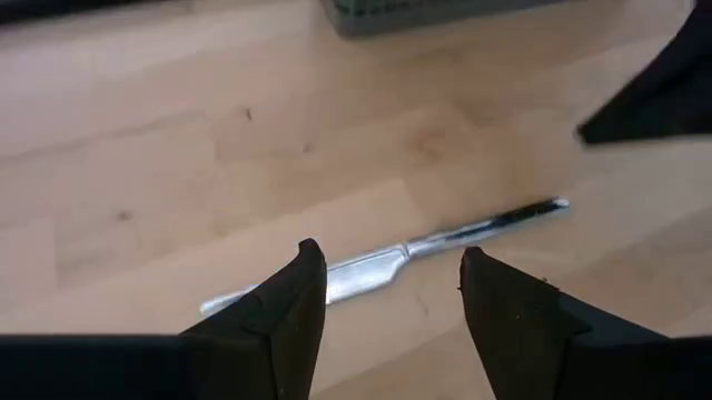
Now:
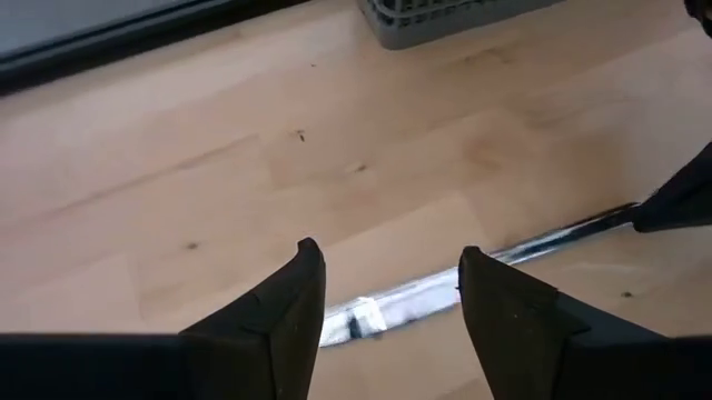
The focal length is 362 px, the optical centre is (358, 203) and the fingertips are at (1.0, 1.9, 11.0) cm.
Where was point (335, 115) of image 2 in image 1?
[285, 97]
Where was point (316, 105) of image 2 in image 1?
[266, 85]
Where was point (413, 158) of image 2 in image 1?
[359, 144]
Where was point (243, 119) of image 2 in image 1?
[188, 93]
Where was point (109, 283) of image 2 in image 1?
[25, 250]
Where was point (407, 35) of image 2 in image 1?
[363, 26]
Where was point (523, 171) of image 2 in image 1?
[461, 163]
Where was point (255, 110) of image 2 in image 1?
[202, 85]
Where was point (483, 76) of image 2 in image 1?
[434, 72]
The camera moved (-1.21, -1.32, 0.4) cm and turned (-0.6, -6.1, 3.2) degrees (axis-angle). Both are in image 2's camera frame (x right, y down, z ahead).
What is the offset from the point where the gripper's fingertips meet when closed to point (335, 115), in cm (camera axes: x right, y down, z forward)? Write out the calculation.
In image 1: (285, 97)
Lens distortion: small
Without the rotation = (285, 97) rotated by (0.6, 6.1, -3.2) degrees = (318, 98)
Disparity in x = 318 − 335 = -17 px
Pixels from centre = 318 − 358 = -40 px
Depth = (focal length × move right − pixels from centre × move ahead) ÷ disparity = (362 × (-1.21) − (-40) × 0.4) ÷ (-17) = (-438.02 − (-16)) ÷ (-17) = -422.02 ÷ (-17) = 24.8 cm
Right of the camera = (x − centre x) × depth ÷ focal length = (335 − 358) × 24.8 ÷ 362 = -1.6 cm
Down from the camera = (y − centre y) × depth ÷ focal length = (115 − 203) × 24.8 ÷ 362 = -6.0 cm
Offset = (right, down, depth) − fingertips = (-1.6, -6.0, 24.8) − (1.0, 1.9, 11.0) = (-2.6, -7.9, 13.8) cm
Would closing now pinch that exact spot? no
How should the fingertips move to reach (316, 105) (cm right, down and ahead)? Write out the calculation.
In image 1: (266, 85)
Lens distortion: small
Without the rotation = (266, 85) rotated by (0.6, 6.1, -3.2) degrees = (299, 88)
Disparity in x = 299 − 316 = -17 px
Pixels from centre = 299 − 358 = -59 px
Depth = (focal length × move right − pixels from centre × move ahead) ÷ disparity = (362 × (-1.21) − (-59) × 0.4) ÷ (-17) = (-438.02 − (-23.6)) ÷ (-17) = -414.42 ÷ (-17) = 24.4 cm
Right of the camera = (x − centre x) × depth ÷ focal length = (316 − 358) × 24.4 ÷ 362 = -2.8 cm
Down from the camera = (y − centre y) × depth ÷ focal length = (105 − 203) × 24.4 ÷ 362 = -6.6 cm
Offset = (right, down, depth) − fingertips = (-2.8, -6.6, 24.4) − (1.0, 1.9, 11.0) = (-3.8, -8.5, 13.4) cm
Would closing now pinch that exact spot? no
